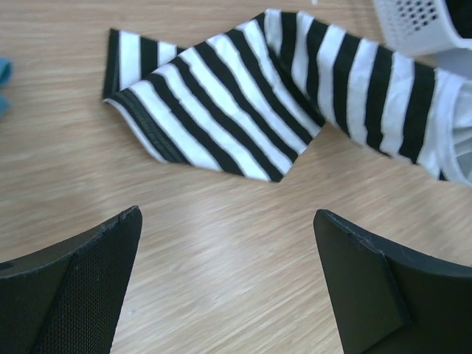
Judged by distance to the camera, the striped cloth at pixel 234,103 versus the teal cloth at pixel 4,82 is farther.
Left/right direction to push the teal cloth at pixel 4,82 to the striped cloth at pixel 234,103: right.
